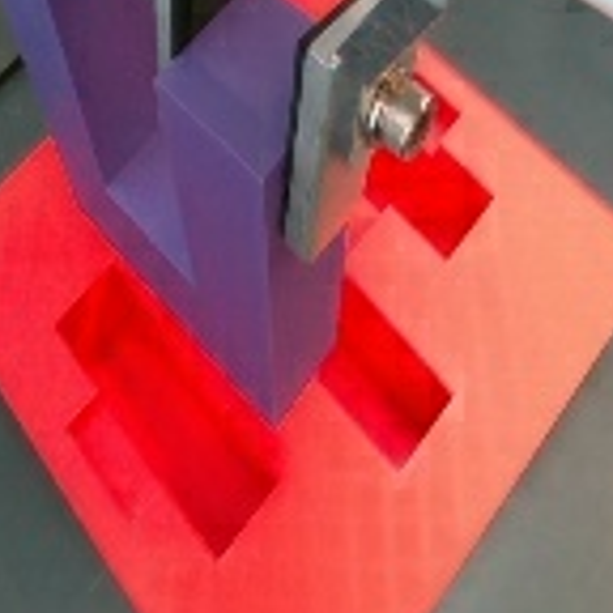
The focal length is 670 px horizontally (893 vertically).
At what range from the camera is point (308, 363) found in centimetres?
21.2

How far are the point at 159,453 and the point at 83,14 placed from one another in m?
0.169

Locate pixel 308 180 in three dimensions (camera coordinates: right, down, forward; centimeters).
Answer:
(0.0, -1.8, 13.1)

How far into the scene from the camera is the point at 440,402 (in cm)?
28.8

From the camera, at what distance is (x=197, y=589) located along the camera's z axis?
245 millimetres

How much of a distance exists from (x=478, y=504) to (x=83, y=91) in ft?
0.595

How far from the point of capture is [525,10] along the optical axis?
0.416 metres

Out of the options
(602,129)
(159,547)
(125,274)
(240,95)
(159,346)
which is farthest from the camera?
(602,129)

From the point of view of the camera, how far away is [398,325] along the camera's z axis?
0.935 feet

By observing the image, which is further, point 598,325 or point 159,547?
point 598,325

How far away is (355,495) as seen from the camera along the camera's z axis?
26.0 cm

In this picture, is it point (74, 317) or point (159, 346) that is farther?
point (159, 346)

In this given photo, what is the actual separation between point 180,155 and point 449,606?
21.5cm

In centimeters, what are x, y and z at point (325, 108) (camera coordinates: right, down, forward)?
(0.3, -2.6, 11.9)

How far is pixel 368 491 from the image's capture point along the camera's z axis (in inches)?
10.29

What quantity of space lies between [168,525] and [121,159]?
0.107 m

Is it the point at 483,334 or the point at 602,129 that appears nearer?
the point at 483,334

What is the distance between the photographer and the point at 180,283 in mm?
207

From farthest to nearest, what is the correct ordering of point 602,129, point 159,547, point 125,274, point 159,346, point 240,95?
point 602,129 → point 159,346 → point 125,274 → point 159,547 → point 240,95

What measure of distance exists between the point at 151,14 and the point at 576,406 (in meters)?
0.244

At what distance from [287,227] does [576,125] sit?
0.963 ft

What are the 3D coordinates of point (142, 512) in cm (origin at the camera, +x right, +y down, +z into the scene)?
(-6.4, 6.0, 25.3)

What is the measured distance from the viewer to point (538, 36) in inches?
16.13
